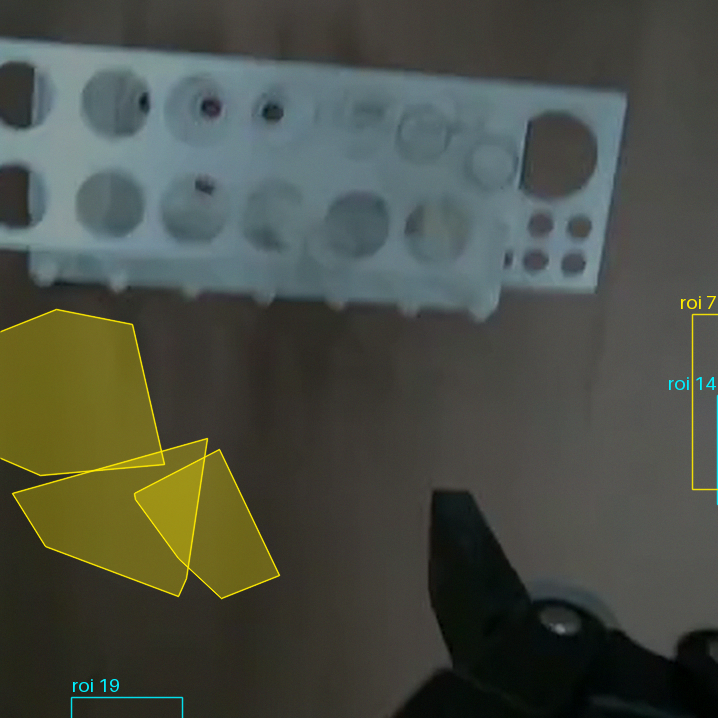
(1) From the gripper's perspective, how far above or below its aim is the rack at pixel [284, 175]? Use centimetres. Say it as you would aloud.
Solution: Six centimetres up.
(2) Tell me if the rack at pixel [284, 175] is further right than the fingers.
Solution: Yes.
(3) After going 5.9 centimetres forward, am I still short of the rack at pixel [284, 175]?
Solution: Yes.
